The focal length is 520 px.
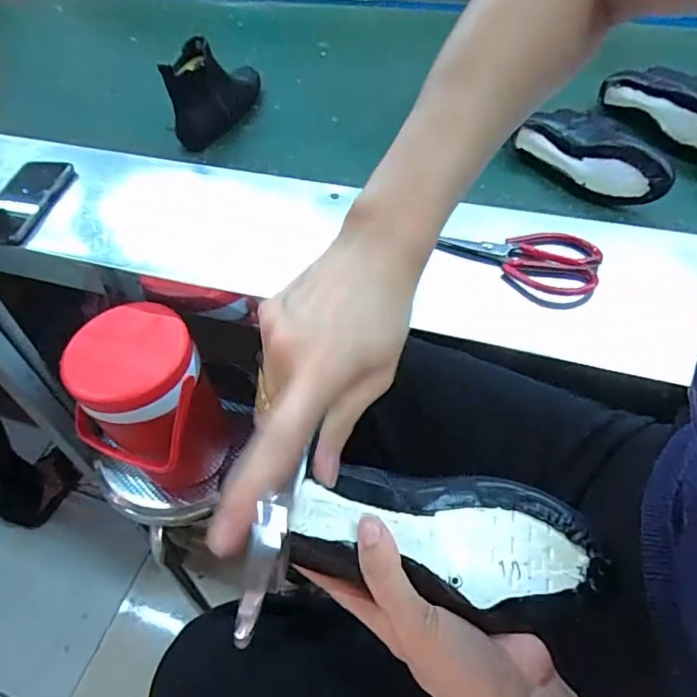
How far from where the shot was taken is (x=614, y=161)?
67.7 cm

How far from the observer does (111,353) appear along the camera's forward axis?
58.4 centimetres

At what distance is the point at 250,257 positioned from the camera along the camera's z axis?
0.77 m

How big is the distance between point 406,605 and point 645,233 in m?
0.56

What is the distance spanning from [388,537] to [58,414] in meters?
0.61

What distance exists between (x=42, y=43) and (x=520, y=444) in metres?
1.47

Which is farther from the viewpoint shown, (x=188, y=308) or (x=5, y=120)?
(x=5, y=120)

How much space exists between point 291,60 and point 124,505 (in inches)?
35.57

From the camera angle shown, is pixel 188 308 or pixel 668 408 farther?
pixel 188 308

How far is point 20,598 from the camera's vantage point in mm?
1124

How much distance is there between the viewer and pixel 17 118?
1.10 m

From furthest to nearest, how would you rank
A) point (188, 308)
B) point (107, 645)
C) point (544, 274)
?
1. point (107, 645)
2. point (188, 308)
3. point (544, 274)

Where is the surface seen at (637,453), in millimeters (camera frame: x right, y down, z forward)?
(246, 90, 446)

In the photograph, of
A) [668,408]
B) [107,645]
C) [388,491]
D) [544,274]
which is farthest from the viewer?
[107,645]

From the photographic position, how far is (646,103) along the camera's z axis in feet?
2.61

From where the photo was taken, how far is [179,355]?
1.942ft

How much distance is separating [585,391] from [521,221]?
26.9 centimetres

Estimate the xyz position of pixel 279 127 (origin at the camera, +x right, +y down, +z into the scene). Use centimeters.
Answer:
(-12.1, -38.5, 89.5)

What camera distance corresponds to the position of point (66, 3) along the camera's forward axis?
1340mm

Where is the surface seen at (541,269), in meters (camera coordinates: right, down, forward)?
(0.221, -0.091, 0.593)

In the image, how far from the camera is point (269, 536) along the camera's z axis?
196 millimetres

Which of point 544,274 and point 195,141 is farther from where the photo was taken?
point 195,141

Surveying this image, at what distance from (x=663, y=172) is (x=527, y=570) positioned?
574 mm
